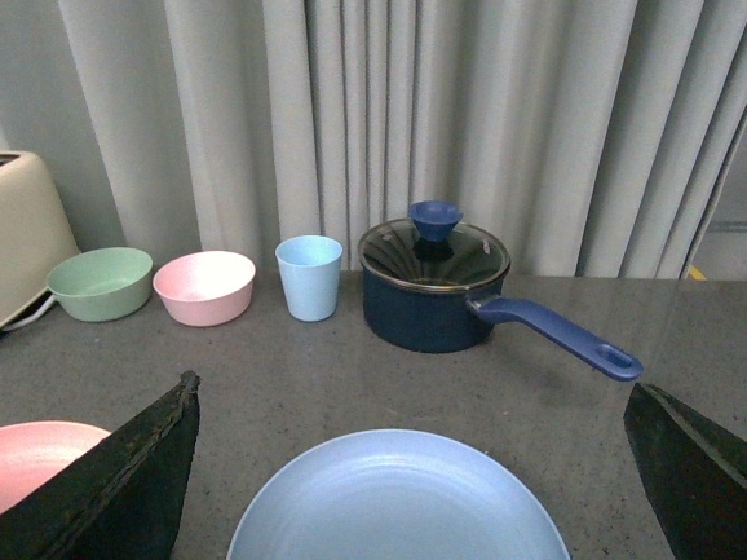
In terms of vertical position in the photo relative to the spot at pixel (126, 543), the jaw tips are further up.
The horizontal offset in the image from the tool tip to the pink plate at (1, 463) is 28.8 centimeters to the left.
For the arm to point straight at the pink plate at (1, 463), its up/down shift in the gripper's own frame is 24.7 centimeters down.
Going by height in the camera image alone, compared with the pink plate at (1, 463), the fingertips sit higher.
